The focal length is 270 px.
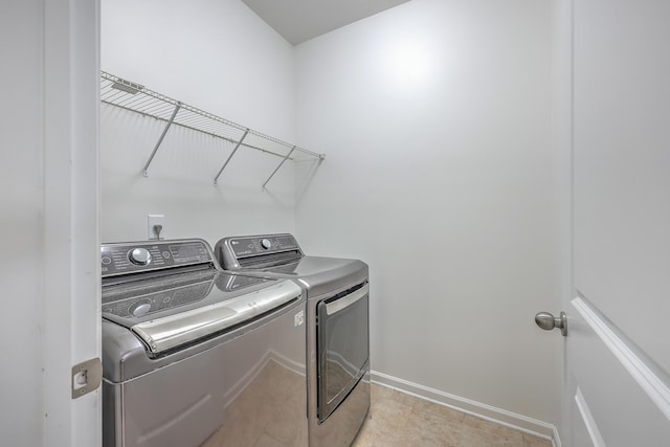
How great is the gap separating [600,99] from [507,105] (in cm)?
135

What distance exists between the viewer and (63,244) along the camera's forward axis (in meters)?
0.43

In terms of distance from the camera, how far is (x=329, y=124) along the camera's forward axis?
2.32 m

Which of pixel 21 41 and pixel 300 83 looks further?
pixel 300 83

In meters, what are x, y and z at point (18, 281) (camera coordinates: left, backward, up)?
(0.45, -0.39, -0.08)

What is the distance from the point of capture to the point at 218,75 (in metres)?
1.81

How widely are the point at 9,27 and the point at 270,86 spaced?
6.70 feet

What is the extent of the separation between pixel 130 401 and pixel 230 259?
1.00 meters

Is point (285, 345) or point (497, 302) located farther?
point (497, 302)

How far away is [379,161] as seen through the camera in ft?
6.87

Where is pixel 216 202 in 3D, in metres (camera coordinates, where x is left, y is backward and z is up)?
(0.78, -1.80, 0.14)

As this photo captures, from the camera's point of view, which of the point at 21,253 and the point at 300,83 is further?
the point at 300,83

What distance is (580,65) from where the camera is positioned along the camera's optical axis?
0.66 m

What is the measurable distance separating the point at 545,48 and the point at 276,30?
193 centimetres

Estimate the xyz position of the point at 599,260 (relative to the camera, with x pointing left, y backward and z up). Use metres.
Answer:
(-0.51, -0.53, -0.07)

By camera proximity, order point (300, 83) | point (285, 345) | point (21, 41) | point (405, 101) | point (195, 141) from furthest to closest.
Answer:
1. point (300, 83)
2. point (405, 101)
3. point (195, 141)
4. point (285, 345)
5. point (21, 41)

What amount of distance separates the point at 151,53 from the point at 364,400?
232 cm

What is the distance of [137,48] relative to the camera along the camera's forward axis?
139 cm

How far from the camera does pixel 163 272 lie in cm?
126

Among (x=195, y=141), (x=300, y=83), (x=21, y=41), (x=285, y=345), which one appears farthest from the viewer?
(x=300, y=83)

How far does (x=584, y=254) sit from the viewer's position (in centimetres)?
63

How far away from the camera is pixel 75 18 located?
44 cm

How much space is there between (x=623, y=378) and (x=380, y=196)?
1736 millimetres
